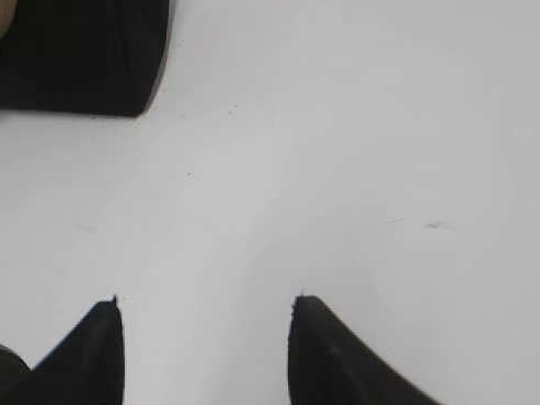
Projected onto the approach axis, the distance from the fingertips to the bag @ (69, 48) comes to 11.3 inches.
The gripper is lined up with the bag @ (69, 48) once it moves 3.5 inches to the left and 1.4 inches up.
